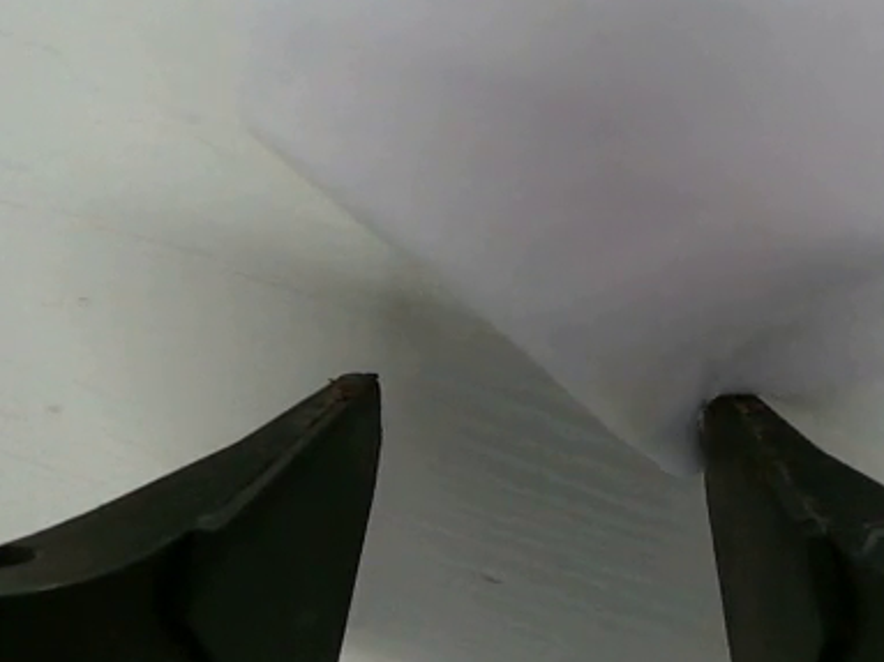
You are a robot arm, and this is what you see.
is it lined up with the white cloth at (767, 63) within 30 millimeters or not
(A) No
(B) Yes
A
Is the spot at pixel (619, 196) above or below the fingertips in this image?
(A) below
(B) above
B
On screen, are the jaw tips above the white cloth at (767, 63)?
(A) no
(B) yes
A
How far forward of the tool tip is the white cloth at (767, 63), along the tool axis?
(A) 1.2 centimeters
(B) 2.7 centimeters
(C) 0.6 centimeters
B
